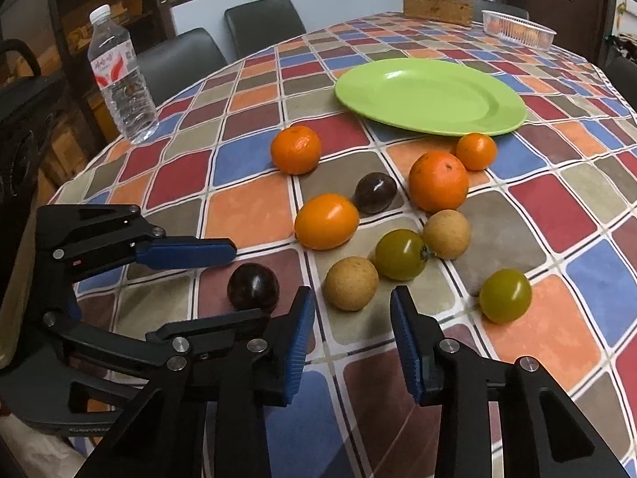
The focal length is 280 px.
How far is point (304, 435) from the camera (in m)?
0.095
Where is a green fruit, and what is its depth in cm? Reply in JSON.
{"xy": [505, 293], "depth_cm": 11.6}
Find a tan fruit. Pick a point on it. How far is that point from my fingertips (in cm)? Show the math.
Where the fingertips would meet: at (354, 295), depth: about 12.9 cm
Tan fruit: at (446, 232), depth: about 14.1 cm
Ahead = object depth - fingertip depth = 14.1 - 12.9 = 1.2 cm
Right of the fingertips: about 4.9 cm
Down from the fingertips: about -2.9 cm
Straight-line distance = sqrt(ahead^2 + right^2 + down^2) = sqrt(1.2^2 + 4.9^2 + (-2.9)^2) = 5.8 cm
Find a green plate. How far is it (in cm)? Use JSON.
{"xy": [438, 97], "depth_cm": 28.5}
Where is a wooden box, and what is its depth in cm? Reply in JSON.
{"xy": [449, 10], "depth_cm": 71.5}
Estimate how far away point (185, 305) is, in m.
0.142
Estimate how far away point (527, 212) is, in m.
0.173
